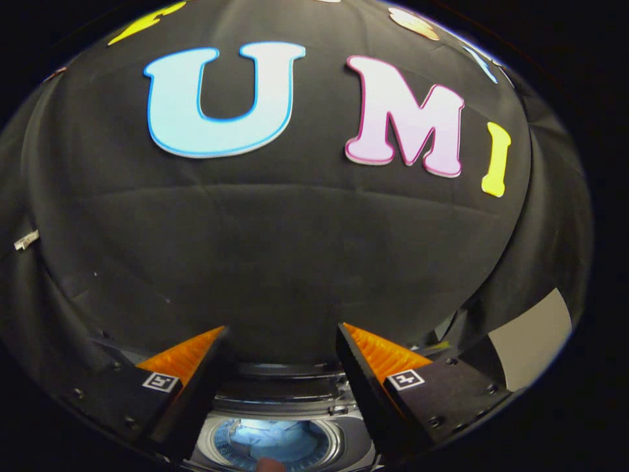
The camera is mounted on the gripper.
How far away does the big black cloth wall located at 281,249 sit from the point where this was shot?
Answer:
484 millimeters
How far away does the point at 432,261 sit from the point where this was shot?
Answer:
625 millimeters
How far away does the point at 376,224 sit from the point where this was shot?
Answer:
513 millimeters
